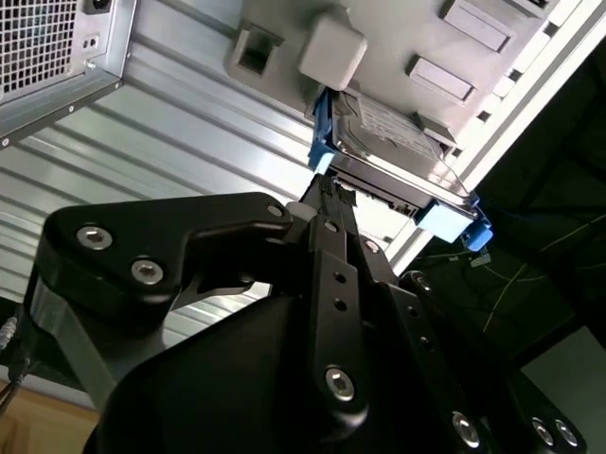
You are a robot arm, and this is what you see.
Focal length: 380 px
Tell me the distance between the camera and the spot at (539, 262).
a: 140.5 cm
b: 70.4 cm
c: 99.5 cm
a
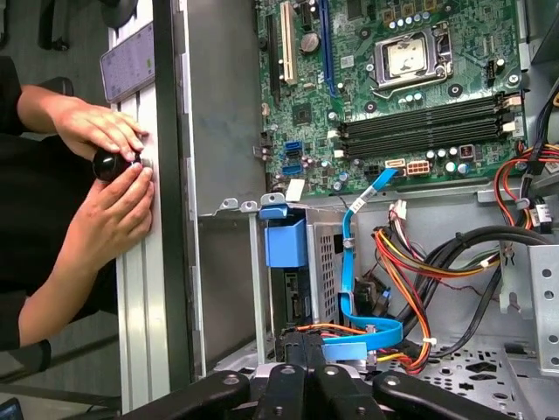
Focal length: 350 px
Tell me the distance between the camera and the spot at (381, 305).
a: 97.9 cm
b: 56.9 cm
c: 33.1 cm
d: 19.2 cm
c
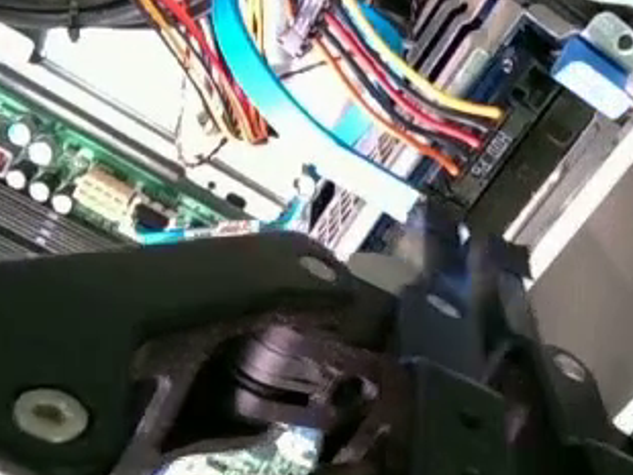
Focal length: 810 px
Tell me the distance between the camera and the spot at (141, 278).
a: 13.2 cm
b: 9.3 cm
b
